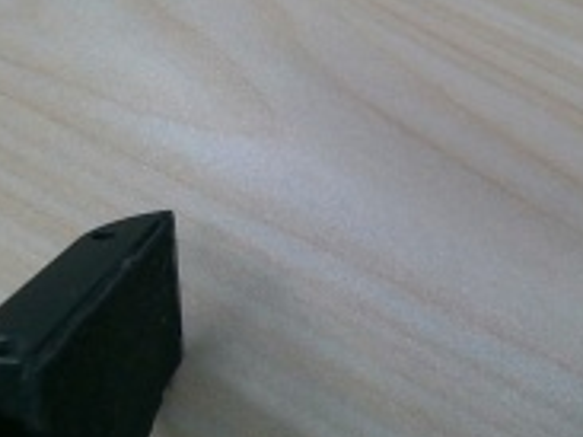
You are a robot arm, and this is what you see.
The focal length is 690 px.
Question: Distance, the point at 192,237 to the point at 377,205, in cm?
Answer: Best guess: 3.1 cm.

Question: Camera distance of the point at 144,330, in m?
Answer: The point at 144,330 sits about 0.083 m away.

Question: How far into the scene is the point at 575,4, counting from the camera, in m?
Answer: I'd say 0.130 m.

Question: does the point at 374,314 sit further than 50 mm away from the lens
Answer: Yes

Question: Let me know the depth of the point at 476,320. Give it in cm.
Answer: 10.5 cm, roughly.

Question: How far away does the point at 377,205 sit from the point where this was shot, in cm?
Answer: I'd estimate 11.5 cm.

